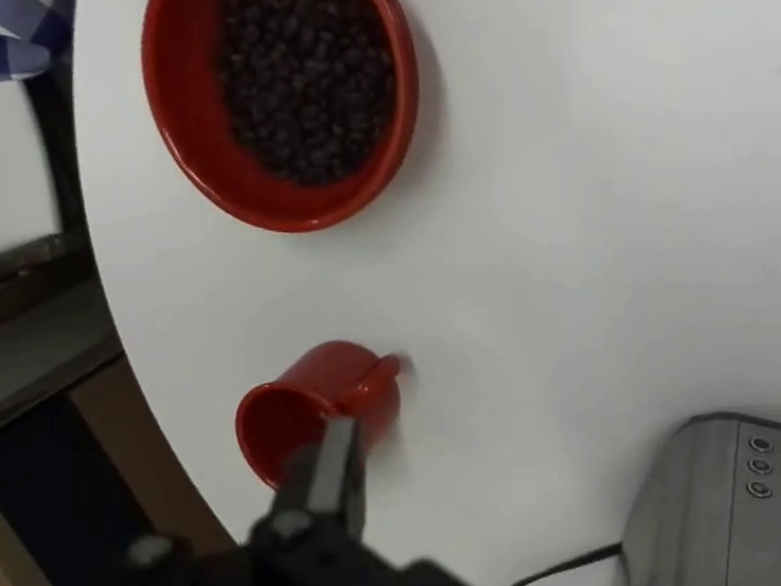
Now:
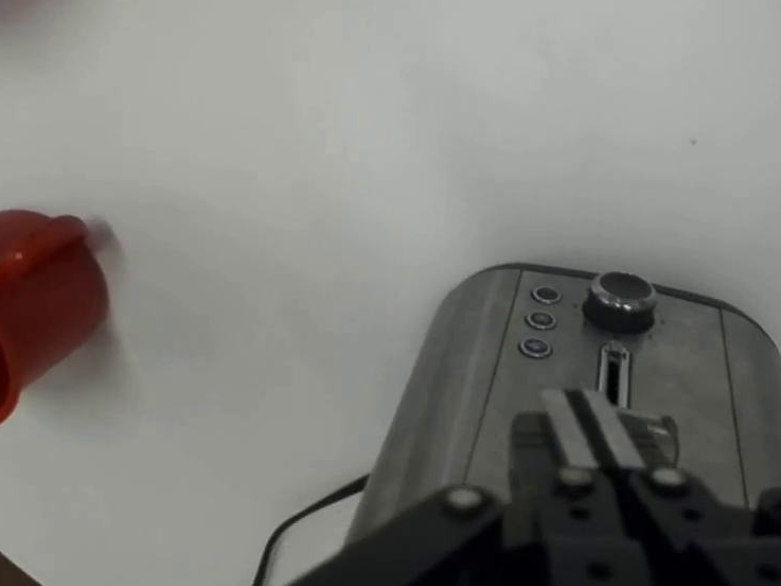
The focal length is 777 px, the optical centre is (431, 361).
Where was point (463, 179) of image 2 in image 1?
[693, 349]
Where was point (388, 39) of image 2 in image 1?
[647, 254]
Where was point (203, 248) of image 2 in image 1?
[482, 378]
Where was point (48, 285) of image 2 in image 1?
[373, 403]
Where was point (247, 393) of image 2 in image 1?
[498, 483]
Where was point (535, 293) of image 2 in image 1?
[752, 442]
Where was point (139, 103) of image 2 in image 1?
[451, 279]
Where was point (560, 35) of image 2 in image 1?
[779, 261]
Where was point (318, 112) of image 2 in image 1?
[586, 296]
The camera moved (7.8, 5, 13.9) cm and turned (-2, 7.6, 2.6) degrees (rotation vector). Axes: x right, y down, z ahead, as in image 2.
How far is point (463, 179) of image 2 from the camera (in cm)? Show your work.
Same point in image 1: (693, 349)
Lens distortion: small
Corrected for the turn = (693, 349) rotated by (2, -7.6, -2.6) degrees = (581, 314)
Disparity in y = 314 - 179 = 135 px
Pixels from centre = 314 - 361 = -47 px
Depth = (focal length * move down - pixels from centre * move ahead) / disparity = (777 * 5 - (-47) * 13.9) / 135 = (3885 - (-653.3)) / 135 = 4538.3 / 135 = 33.6 cm
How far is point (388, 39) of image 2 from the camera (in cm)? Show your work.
Same point in image 1: (647, 254)
Lens distortion: small
Corrected for the turn = (647, 254) rotated by (2, -7.6, -2.6) degrees = (535, 222)
Disparity in y = 222 - 39 = 183 px
Pixels from centre = 222 - 361 = -139 px
Depth = (focal length * move down - pixels from centre * move ahead) / disparity = (777 * 5 - (-139) * 13.9) / 183 = (3885 - (-1932.1)) / 183 = 5817.1 / 183 = 31.8 cm
